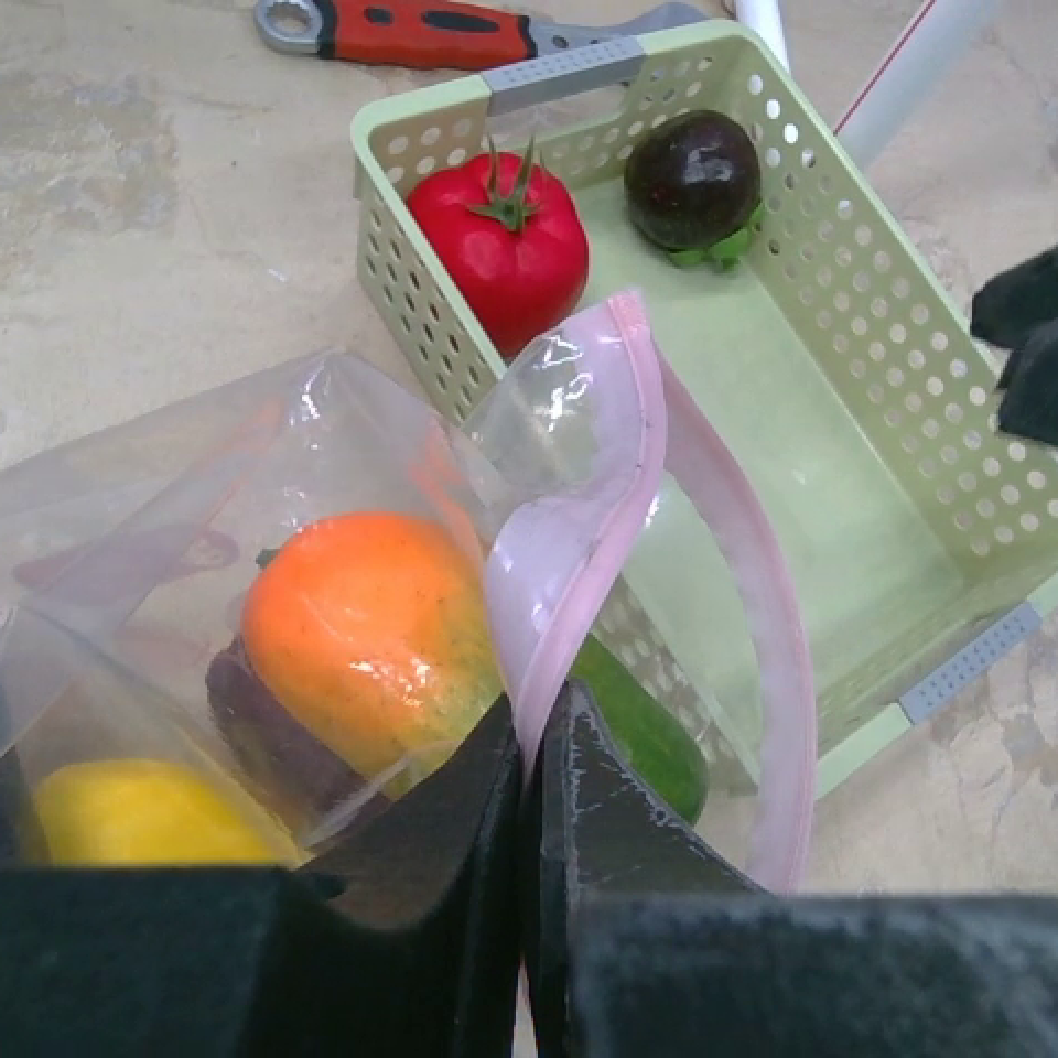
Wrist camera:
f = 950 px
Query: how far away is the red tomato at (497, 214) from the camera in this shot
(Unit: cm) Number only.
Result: 36.9
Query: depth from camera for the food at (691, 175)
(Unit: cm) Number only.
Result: 42.7
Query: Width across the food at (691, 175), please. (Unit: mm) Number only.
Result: 61
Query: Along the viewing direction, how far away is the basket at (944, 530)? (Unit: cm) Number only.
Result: 46.2
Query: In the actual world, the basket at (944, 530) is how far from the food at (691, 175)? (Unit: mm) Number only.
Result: 207
